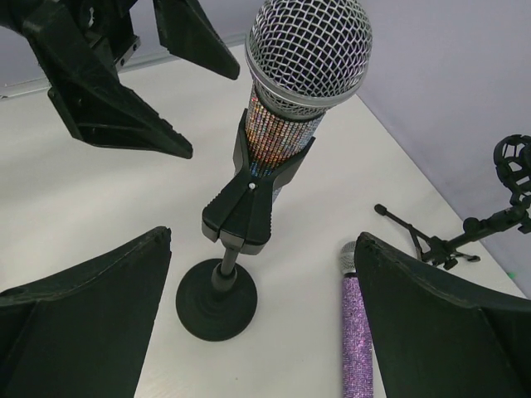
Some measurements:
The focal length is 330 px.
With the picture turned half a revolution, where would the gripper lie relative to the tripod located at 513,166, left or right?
right
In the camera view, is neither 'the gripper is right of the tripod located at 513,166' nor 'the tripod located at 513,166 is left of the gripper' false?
no
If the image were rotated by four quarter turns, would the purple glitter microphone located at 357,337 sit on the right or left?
right
